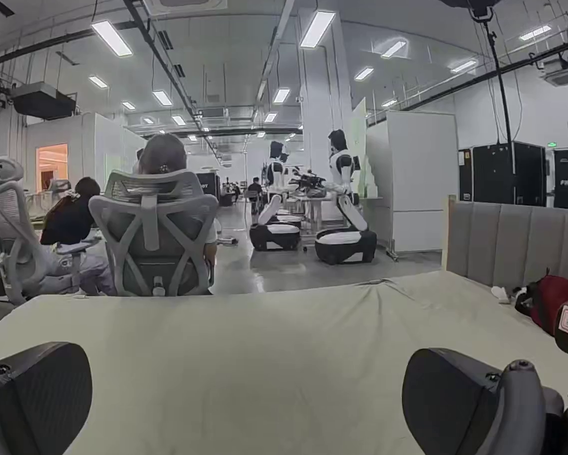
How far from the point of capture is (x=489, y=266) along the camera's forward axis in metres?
1.02

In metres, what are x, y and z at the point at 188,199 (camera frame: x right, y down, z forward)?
(-0.353, -0.103, 1.016)

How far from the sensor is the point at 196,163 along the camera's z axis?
7.33m

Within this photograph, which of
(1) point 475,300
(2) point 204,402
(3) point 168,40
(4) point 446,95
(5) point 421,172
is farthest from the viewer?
(4) point 446,95

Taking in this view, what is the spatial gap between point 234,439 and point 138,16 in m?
4.73

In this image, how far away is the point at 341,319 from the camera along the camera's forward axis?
0.91 m

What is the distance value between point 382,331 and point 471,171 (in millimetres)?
4425

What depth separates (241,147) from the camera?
752.4 centimetres

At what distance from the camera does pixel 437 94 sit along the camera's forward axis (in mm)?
6868

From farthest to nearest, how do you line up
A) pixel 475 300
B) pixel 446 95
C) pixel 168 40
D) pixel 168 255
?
pixel 446 95
pixel 168 40
pixel 168 255
pixel 475 300

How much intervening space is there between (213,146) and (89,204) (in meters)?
6.87

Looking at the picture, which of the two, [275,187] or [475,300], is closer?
[475,300]

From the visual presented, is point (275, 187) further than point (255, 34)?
No

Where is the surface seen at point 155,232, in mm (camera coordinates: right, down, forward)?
(-466, 21, 968)

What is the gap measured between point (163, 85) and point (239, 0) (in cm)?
318.3

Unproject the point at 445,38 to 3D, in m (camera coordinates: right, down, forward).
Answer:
(4.528, -4.932, 5.809)

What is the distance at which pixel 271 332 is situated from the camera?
2.722 feet

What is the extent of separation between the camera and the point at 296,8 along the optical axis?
5065 millimetres

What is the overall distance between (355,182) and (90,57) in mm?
6889

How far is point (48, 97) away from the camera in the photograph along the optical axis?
4.31 meters

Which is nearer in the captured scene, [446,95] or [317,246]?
[317,246]

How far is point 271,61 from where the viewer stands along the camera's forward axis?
19.747 feet

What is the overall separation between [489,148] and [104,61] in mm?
8352
